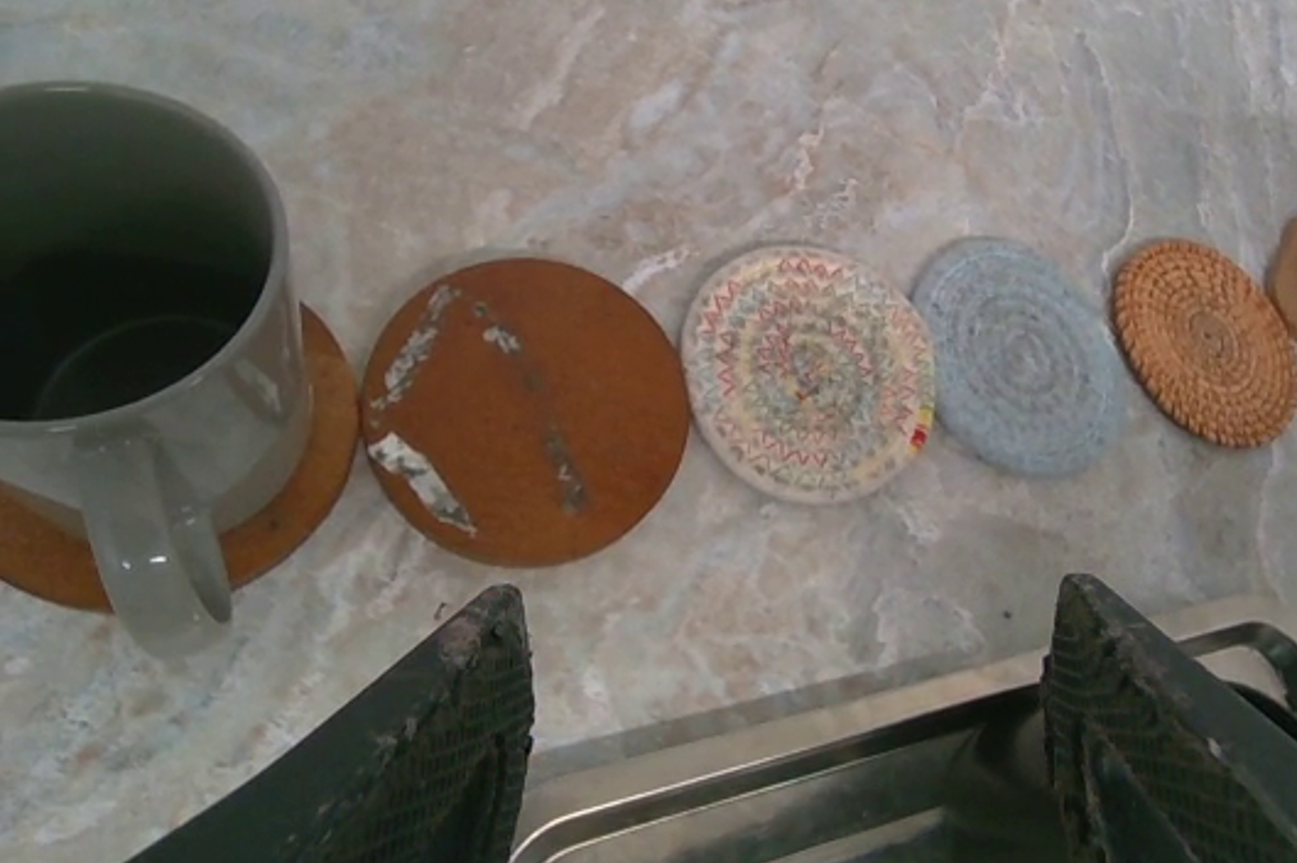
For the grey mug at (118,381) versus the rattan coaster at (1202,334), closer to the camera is the grey mug.
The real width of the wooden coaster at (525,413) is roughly 107 millimetres.
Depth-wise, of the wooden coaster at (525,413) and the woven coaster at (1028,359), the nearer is the wooden coaster.
